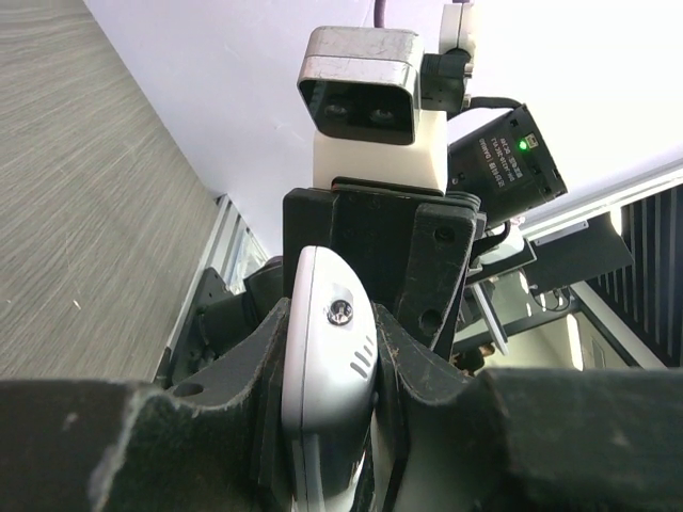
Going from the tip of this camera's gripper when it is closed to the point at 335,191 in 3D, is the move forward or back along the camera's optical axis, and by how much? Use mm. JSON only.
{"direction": "forward", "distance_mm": 26}

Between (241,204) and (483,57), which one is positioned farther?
(241,204)

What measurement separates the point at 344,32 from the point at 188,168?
52.7 cm

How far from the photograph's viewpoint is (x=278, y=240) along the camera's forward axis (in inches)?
30.63

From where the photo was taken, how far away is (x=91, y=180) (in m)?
0.395

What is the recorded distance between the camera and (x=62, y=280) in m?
0.318

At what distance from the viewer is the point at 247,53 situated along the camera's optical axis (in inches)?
23.05

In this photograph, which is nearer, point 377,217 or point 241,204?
point 377,217

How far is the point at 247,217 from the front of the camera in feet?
2.424

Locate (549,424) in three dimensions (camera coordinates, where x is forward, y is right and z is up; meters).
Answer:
(0.032, 0.016, -0.013)

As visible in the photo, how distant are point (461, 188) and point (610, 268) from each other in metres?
0.846

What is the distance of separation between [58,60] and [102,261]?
8.73 inches

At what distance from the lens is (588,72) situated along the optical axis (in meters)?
0.650

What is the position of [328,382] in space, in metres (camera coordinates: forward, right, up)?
(0.077, -0.003, -0.023)

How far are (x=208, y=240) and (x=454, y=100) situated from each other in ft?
1.624

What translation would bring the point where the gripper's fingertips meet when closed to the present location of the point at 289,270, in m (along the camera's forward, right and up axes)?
(0.028, -0.019, 0.013)

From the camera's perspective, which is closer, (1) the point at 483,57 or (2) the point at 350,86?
(2) the point at 350,86

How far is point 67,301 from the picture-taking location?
316 mm

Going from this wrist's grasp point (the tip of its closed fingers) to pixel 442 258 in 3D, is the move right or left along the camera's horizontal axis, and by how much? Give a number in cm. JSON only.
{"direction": "right", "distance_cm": 4.1}

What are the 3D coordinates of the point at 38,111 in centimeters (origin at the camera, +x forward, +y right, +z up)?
(36.4, -26.7, 12.9)

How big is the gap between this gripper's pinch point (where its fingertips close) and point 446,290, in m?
0.044

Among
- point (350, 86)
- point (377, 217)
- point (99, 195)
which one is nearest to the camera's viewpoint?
point (350, 86)

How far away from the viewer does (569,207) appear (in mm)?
797

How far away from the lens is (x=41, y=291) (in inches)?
11.69

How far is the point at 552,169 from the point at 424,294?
106 millimetres

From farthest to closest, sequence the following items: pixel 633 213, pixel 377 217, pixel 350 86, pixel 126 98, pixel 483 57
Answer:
pixel 633 213 → pixel 483 57 → pixel 126 98 → pixel 377 217 → pixel 350 86

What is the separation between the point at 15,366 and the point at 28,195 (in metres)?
0.135
